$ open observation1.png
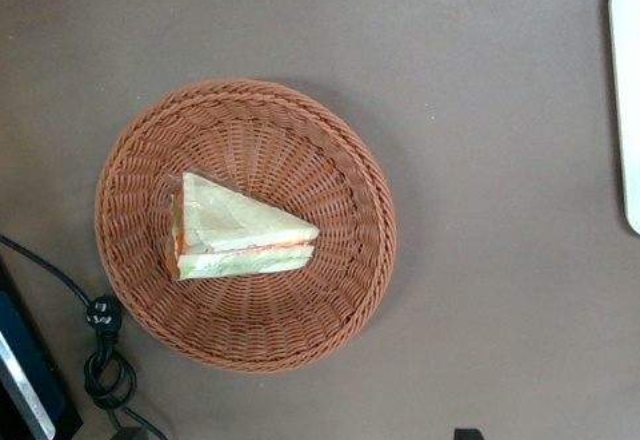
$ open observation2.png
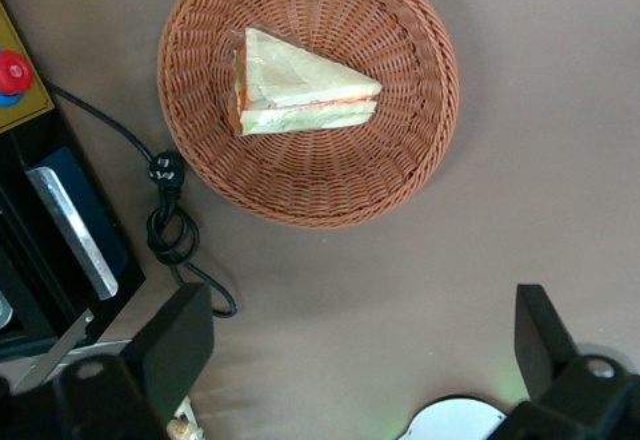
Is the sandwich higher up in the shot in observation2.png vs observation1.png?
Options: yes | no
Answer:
yes
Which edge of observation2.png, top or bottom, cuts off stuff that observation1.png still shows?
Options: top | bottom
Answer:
top
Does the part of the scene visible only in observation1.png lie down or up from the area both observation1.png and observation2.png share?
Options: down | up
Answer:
up
